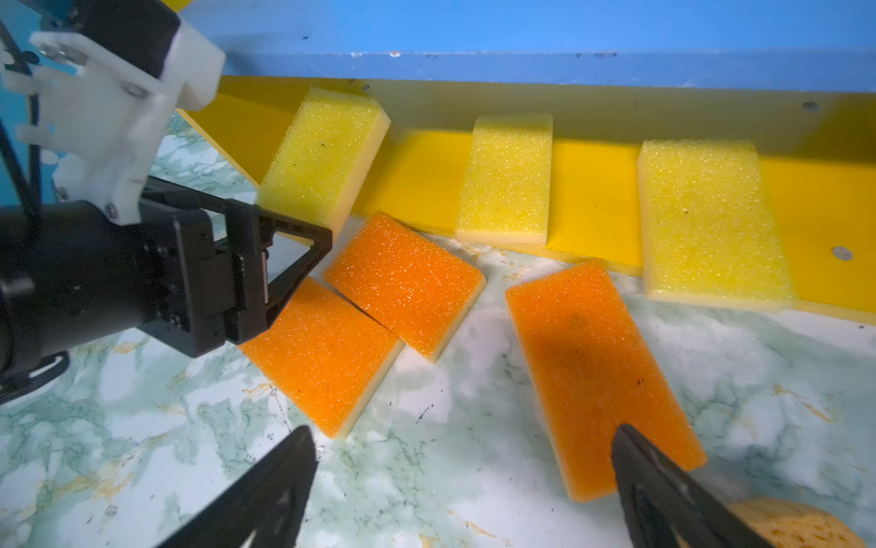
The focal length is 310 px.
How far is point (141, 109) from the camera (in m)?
0.13
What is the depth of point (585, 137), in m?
0.28
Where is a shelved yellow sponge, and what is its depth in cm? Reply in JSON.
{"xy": [324, 158], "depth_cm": 23.6}
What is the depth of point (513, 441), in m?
0.19
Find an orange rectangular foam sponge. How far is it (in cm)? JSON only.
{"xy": [597, 377], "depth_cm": 18.0}
